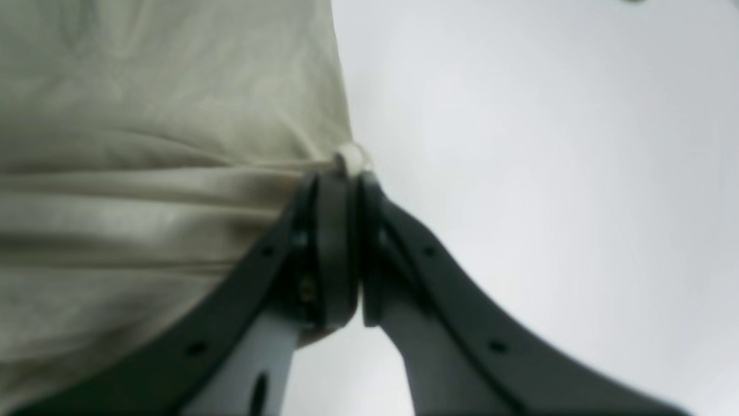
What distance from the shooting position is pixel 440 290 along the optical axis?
0.237 feet

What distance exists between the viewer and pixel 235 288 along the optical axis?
2.85 inches

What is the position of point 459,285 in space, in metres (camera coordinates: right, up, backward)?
(0.018, -0.016, -0.074)

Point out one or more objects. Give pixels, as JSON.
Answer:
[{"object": "T-shirt", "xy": [108, 176]}]

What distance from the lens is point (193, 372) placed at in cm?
5.3

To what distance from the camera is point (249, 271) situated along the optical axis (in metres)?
0.078

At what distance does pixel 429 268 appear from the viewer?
79 millimetres

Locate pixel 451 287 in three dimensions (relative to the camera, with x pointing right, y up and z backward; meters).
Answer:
(0.016, -0.016, -0.074)

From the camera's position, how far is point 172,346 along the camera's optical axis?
5.7cm

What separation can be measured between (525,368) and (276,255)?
0.179 feet

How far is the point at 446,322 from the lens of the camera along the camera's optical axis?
0.065m

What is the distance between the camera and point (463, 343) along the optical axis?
0.199ft
